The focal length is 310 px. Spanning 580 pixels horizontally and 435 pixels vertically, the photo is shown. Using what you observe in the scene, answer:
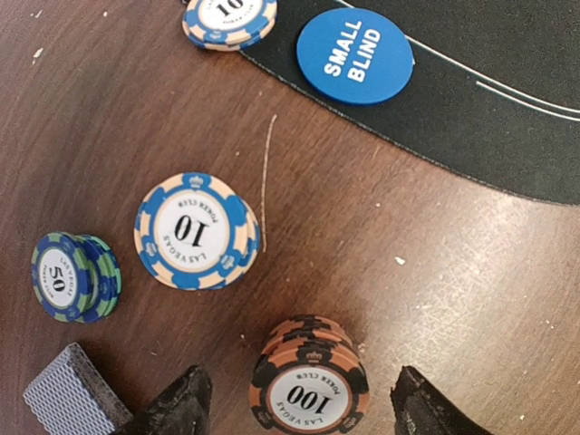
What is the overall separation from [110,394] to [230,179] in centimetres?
12.3

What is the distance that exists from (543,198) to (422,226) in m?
0.067

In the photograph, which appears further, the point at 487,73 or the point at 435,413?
the point at 487,73

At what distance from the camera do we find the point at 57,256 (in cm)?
10.4

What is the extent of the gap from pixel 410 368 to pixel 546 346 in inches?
3.96

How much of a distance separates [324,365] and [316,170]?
7.1cm

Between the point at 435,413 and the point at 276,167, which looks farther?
the point at 276,167

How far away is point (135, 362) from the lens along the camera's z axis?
121 millimetres

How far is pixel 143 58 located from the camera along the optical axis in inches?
4.69

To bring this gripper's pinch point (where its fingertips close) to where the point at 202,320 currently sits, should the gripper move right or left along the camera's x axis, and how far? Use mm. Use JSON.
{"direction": "left", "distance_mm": 41}

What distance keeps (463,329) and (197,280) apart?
11.3 cm

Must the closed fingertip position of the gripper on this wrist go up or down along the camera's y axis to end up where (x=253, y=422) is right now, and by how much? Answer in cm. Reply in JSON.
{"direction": "down", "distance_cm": 3.8}

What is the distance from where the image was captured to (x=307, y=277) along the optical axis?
11.9 centimetres

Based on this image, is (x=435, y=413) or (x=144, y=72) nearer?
(x=435, y=413)

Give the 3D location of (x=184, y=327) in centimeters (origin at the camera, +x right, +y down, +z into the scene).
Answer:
(-4.9, 4.3, 12.0)

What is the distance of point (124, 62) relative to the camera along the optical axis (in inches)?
4.70

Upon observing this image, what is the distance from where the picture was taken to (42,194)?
0.400 feet

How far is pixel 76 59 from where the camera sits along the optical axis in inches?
4.73

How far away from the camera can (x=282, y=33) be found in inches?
4.50

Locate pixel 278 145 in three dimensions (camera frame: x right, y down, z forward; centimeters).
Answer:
(-0.8, -3.2, 11.8)

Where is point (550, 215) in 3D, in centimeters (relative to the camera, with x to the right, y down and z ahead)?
(12.4, -0.6, 11.5)

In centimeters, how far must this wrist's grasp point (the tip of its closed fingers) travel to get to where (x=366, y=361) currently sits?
3.8

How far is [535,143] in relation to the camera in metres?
0.112

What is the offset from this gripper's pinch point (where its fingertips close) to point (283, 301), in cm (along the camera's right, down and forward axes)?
(-0.7, -2.3, 2.6)

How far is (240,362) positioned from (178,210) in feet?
0.226
